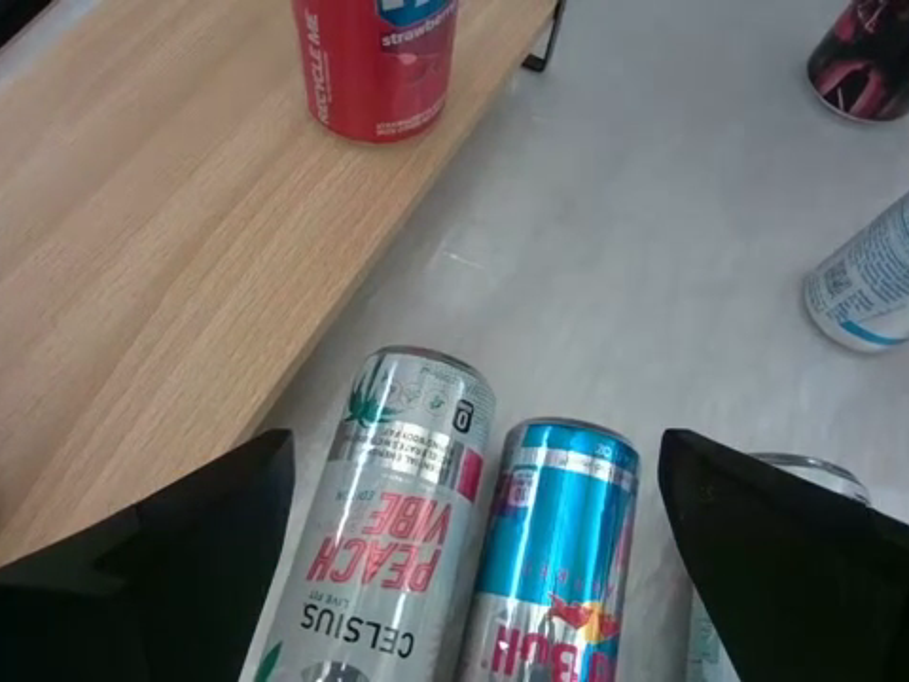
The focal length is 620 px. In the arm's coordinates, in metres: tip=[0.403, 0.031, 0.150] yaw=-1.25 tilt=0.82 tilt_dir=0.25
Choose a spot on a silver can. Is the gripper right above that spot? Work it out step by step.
Silver can: at (385, 512)
Where the gripper would land: (427, 547)
Offset right in the image ≈ -0.015 m
Offset up in the image ≈ 0.010 m
Image right, in the arm's axes = (cos(yaw), sin(yaw)) = (cos(-1.25), sin(-1.25)) = (0.315, -0.949)
Image up, in the arm's axes = (-sin(yaw), cos(yaw)) = (0.949, 0.315)
Move = offset right * image right + offset up * image up = -0.015 * (0.315, -0.949) + 0.010 * (0.949, 0.315) = (0.005, 0.017) m
Goal = tip + move = (0.403, 0.031) + (0.005, 0.017) = (0.408, 0.048) m
Distance to move = sqrt(0.005^2 + 0.017^2) = 0.018 m
Lined up (within 0.02 m)? 0.018 < 0.02, so yes
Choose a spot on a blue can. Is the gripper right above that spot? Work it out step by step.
Blue can: at (544, 550)
Where the gripper would land: (427, 547)
Offset right in the image ≈ 0.039 m
Offset up in the image ≈ 0.000 m
Image right, in the arm's axes = (cos(yaw), sin(yaw)) = (cos(-1.25), sin(-1.25)) = (0.315, -0.949)
Image up, in the arm's axes = (-sin(yaw), cos(yaw)) = (0.949, 0.315)
Move = offset right * image right + offset up * image up = 0.039 * (0.315, -0.949) + 0.000 * (0.949, 0.315) = (0.012, -0.037) m
Goal = tip + move = (0.403, 0.031) + (0.012, -0.037) = (0.415, -0.006) m
Distance to move = sqrt(0.012^2 + (-0.037)^2) = 0.039 m
Lined up (within 0.02 m)? 0.039 >= 0.02, so no
